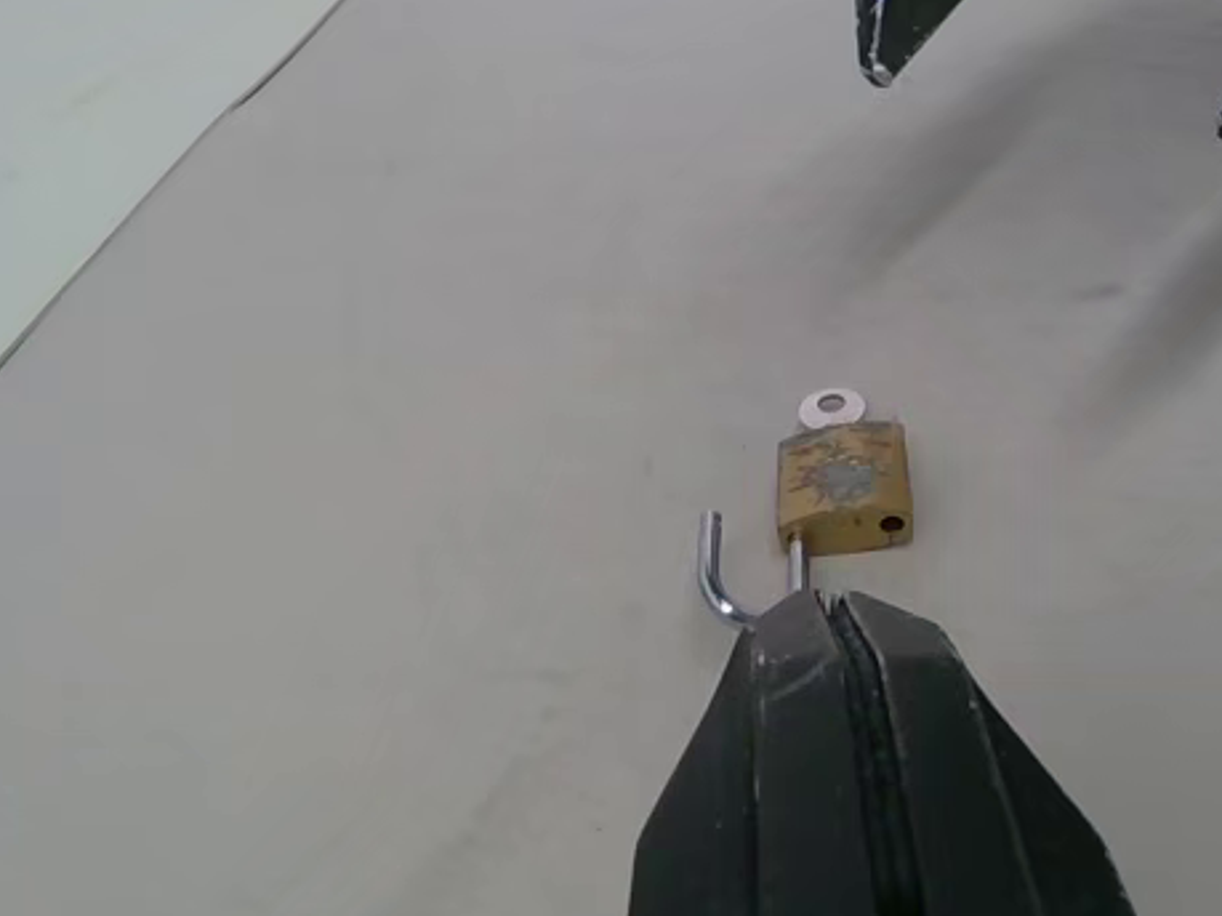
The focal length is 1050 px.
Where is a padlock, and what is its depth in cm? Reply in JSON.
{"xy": [845, 499], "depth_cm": 17.1}
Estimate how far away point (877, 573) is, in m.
0.17
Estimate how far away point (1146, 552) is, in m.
0.17
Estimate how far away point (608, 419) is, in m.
0.21
